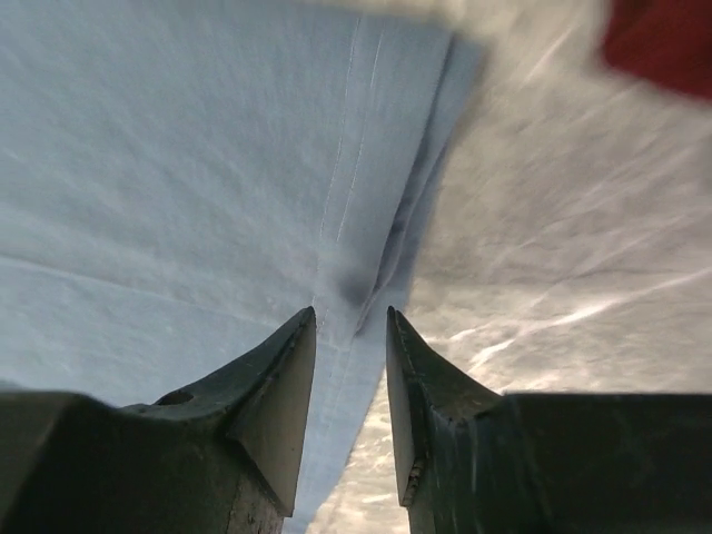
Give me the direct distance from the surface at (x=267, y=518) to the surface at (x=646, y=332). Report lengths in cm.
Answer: 15.1 cm
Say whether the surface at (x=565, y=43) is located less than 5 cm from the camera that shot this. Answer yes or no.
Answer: no
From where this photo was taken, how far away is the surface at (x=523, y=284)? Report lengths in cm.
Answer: 15.7 cm
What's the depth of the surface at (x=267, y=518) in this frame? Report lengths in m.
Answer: 0.088 m
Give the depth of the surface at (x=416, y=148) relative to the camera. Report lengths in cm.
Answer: 12.8 cm
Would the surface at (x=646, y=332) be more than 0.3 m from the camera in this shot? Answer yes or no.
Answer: no
